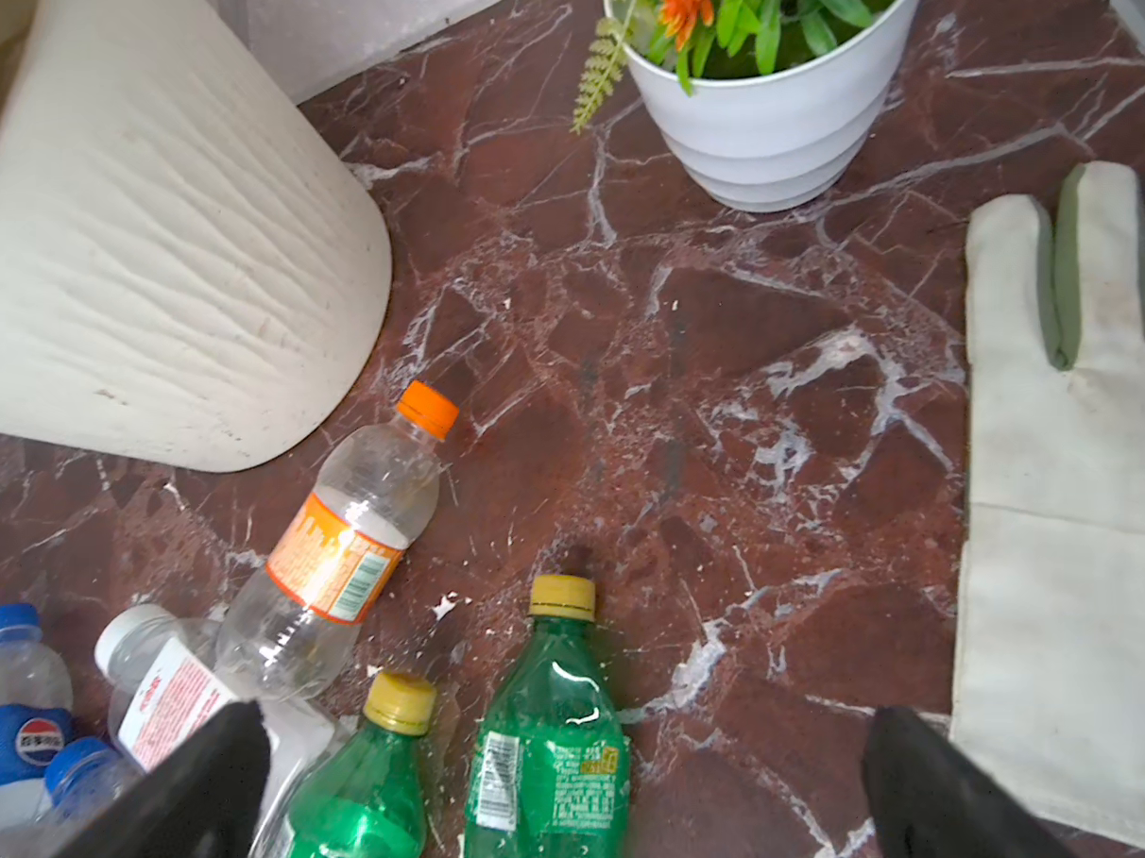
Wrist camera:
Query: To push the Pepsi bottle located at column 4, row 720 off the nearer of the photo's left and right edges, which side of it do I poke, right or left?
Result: Right.
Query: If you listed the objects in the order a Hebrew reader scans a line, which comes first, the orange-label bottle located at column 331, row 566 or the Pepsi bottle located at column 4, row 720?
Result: The orange-label bottle.
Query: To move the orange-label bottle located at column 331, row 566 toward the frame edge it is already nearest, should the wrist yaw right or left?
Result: Right.
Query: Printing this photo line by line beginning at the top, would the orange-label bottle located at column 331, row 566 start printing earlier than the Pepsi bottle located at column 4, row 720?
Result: Yes.
